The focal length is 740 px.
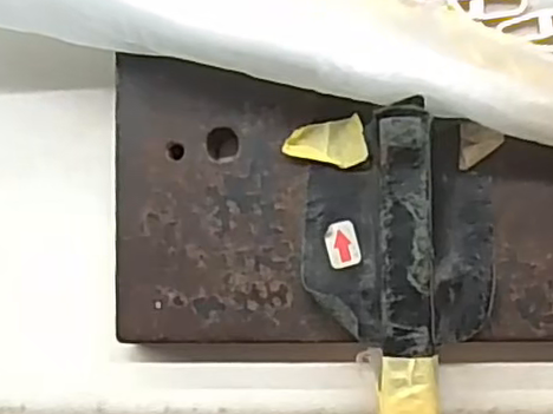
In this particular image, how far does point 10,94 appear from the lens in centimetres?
25.9

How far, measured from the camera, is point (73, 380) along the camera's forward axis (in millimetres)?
241

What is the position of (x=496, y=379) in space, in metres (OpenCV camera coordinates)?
(0.066, 0.051, 0.211)

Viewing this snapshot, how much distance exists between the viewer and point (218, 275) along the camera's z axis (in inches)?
8.74

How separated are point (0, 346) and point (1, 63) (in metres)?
0.094

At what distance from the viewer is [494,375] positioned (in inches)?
8.31

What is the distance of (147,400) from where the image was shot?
0.233 m

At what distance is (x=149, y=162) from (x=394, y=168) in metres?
0.081

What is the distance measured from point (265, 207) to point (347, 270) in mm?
32

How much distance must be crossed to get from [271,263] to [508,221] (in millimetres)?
70

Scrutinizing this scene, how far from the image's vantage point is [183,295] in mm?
223

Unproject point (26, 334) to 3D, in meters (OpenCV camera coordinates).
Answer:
(-0.081, 0.043, 0.247)

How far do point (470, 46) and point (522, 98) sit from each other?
0.74 inches

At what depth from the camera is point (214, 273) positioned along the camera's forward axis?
8.76 inches

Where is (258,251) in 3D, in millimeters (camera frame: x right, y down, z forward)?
(-5, 14, 220)

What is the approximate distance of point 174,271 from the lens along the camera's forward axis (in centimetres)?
22.5

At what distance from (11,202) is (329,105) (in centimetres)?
11.3

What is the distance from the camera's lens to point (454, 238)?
0.676 feet
